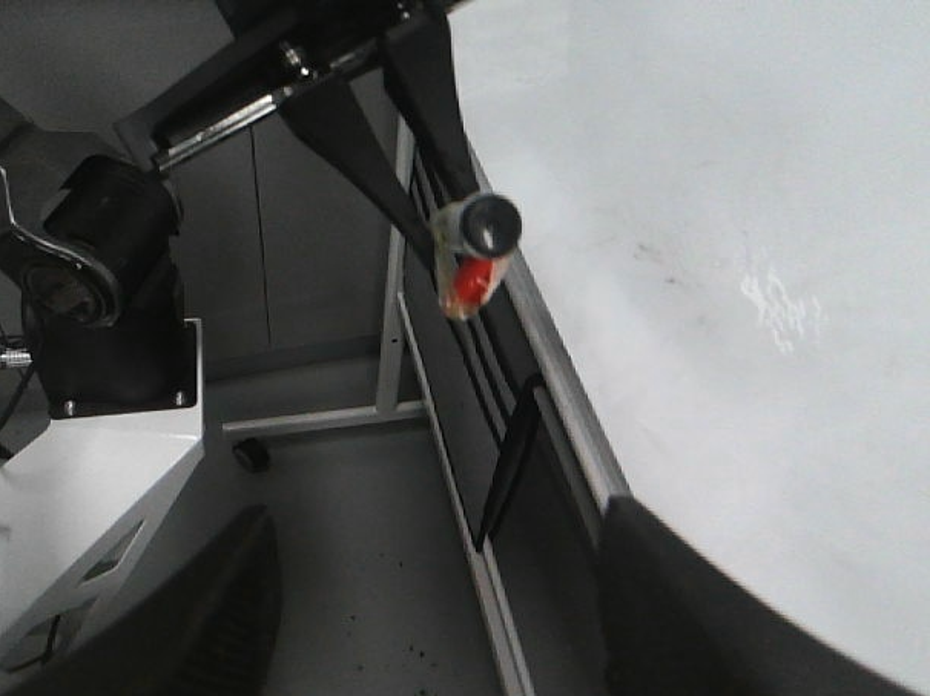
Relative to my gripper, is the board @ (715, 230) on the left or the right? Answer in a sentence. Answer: Aligning the TCP with the board @ (715, 230) requires a shift to the right.
